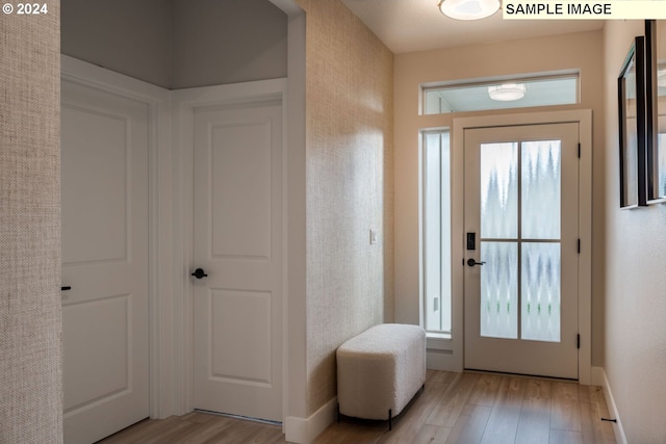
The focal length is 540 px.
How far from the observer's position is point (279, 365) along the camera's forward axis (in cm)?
321

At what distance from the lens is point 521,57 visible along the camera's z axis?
160 inches

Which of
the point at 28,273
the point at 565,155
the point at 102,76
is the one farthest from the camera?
the point at 565,155

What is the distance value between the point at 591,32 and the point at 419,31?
1229mm

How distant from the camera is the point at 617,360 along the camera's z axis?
296cm

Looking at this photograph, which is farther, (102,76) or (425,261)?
(425,261)

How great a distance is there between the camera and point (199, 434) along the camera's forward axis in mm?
3039

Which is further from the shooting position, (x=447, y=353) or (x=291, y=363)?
(x=447, y=353)

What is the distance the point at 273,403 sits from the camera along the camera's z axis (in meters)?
3.22

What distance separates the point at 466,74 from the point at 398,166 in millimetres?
893

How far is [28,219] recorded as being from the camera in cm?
134

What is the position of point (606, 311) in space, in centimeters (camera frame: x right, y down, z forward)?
(184, 60, 364)

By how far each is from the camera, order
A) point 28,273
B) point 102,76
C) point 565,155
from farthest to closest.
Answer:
point 565,155
point 102,76
point 28,273

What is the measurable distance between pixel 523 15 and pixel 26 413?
1657mm

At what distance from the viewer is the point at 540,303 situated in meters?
4.03

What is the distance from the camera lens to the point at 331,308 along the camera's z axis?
10.6ft

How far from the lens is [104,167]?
2.96 meters

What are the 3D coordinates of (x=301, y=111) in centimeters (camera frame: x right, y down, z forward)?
(-17, -60, 294)

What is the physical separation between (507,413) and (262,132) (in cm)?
227

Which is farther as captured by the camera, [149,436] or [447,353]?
[447,353]

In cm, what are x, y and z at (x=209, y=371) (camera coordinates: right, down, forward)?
(-77, 94, 339)

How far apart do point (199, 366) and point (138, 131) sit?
1491mm

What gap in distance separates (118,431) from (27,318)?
2016mm
